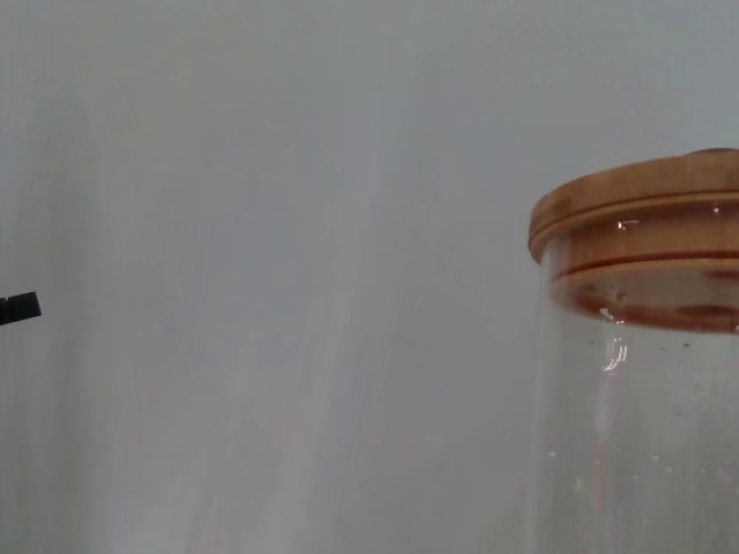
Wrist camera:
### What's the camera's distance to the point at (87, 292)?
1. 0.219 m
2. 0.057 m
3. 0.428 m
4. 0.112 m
3

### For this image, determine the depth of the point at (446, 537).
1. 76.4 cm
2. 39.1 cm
2

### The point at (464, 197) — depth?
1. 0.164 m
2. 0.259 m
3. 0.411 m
3

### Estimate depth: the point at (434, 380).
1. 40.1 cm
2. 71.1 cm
1

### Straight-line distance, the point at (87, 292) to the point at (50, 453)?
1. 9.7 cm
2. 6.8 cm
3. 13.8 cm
1

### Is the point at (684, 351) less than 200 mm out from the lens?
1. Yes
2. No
2

